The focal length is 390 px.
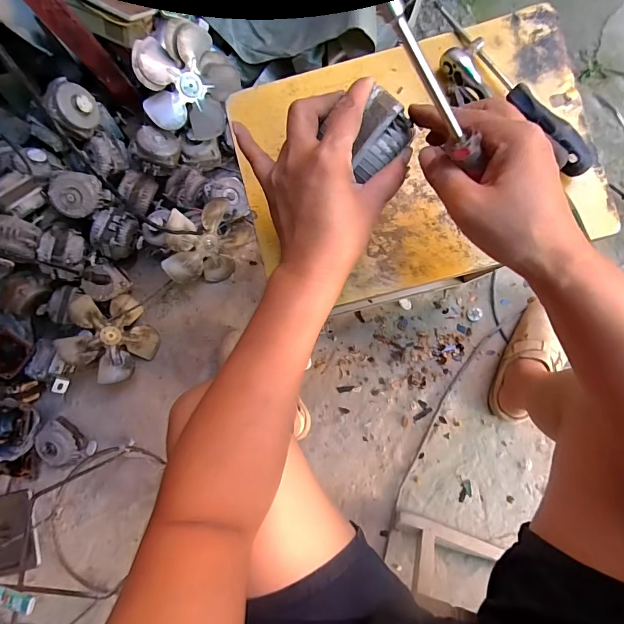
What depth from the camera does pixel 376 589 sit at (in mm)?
384

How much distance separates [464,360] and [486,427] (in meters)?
0.133

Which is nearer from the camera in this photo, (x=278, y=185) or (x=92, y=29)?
(x=278, y=185)

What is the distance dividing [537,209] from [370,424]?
61.0 cm

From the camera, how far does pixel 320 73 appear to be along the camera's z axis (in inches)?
15.19

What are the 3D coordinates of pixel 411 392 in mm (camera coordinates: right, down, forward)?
(198, 160, 769)

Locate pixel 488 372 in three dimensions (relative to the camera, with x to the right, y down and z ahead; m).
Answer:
(0.350, 0.120, 0.769)

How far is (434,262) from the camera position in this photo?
36.9 cm

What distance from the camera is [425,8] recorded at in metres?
0.881

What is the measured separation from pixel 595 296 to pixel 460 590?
0.710 meters

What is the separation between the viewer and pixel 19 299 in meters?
0.738

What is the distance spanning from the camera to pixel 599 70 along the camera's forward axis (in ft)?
2.633

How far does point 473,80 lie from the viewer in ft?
1.173

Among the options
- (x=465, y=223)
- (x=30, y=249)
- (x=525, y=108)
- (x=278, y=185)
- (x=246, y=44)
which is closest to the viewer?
(x=465, y=223)

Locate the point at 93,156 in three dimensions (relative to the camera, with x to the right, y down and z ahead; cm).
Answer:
(-42.1, -30.0, 74.7)

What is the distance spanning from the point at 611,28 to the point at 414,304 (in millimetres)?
749

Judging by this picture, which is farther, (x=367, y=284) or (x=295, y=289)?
(x=367, y=284)

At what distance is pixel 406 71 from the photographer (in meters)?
0.382

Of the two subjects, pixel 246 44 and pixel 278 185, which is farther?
pixel 246 44

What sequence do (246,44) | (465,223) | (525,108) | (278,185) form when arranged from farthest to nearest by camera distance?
(246,44) > (525,108) > (278,185) > (465,223)

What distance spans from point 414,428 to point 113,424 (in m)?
0.632

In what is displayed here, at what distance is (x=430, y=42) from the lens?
0.385 m

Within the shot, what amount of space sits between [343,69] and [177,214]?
41.9 cm
